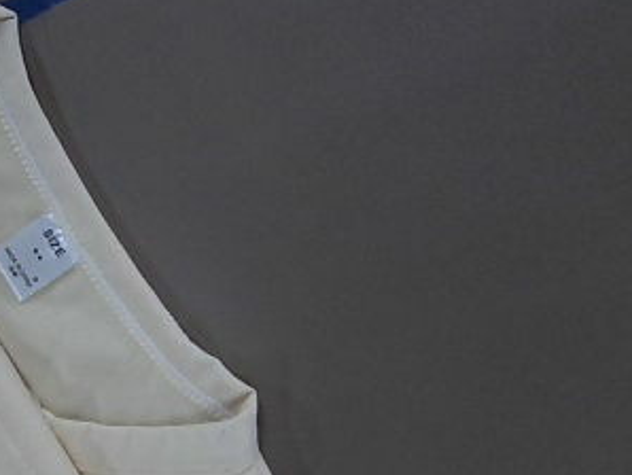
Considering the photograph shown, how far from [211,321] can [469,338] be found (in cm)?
8.1

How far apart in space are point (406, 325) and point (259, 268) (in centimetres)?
4.9

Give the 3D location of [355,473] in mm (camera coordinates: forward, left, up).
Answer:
(315, -12, -75)

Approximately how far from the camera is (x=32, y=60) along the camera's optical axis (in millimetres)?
319

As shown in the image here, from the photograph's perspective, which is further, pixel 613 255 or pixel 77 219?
pixel 77 219

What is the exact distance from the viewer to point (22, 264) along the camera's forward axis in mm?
321

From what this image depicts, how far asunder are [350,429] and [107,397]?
82mm

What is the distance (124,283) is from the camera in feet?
1.048

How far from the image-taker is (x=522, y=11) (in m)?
0.297

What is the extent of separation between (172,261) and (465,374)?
9.9cm

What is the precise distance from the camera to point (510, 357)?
30.4 centimetres

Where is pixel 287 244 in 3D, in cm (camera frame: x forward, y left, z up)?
(31.2, 0.9, -0.2)

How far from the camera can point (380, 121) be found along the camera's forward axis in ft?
1.001

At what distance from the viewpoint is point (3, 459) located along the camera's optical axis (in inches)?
12.93

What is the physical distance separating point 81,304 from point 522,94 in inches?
6.05

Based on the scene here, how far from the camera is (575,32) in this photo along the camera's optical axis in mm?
295

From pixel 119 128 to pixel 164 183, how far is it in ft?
0.077

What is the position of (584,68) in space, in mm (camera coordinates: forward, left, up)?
(295, -76, 48)

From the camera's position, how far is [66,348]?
0.322 m

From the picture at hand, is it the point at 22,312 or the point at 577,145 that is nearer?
the point at 577,145
